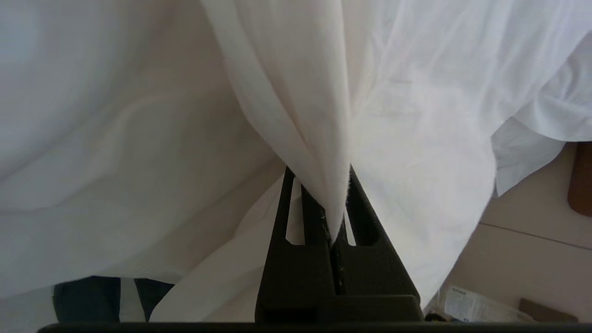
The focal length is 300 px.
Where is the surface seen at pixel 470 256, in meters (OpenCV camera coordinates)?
(0.450, 0.231, 0.769)

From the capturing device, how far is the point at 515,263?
0.732m

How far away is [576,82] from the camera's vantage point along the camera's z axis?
336 millimetres

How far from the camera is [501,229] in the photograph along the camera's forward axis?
0.761 meters

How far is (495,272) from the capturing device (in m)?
0.743

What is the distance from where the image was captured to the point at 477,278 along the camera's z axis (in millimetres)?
754

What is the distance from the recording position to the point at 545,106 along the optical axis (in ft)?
1.146

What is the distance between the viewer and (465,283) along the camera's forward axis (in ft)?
2.504

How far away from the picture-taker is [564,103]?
13.68 inches
